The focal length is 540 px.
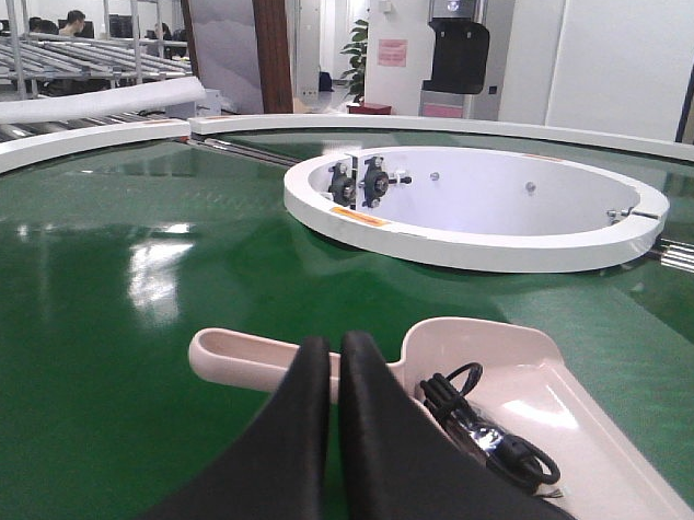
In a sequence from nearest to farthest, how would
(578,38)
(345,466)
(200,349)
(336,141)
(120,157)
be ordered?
(345,466)
(200,349)
(120,157)
(336,141)
(578,38)

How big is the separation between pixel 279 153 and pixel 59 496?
39.75 inches

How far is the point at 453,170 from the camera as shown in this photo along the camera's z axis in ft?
3.822

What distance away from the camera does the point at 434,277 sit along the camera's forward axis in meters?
0.612

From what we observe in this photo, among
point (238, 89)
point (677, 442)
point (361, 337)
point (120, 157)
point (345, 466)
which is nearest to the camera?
point (345, 466)

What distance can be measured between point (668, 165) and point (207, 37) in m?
1.659

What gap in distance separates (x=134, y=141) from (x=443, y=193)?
72.0 centimetres

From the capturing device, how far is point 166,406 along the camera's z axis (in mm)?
381

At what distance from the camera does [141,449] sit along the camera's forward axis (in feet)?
1.123

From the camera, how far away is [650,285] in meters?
0.627

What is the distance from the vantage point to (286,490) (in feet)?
0.236

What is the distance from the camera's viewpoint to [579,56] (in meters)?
3.418

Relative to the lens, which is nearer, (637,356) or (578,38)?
(637,356)

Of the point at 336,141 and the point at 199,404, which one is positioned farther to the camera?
the point at 336,141

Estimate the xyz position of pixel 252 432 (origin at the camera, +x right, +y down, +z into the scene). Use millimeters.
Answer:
(-15, 27, 87)

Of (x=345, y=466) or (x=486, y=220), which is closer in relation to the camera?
(x=345, y=466)

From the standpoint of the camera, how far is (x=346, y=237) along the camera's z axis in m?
0.680

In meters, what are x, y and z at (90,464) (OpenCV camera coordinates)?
(-0.154, 0.123, 0.328)

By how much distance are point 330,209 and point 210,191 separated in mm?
291

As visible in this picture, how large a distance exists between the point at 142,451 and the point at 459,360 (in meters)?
0.236

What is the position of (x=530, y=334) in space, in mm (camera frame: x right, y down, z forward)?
(148, 60, 445)

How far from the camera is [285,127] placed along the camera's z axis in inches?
61.54

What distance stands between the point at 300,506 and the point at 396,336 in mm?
426
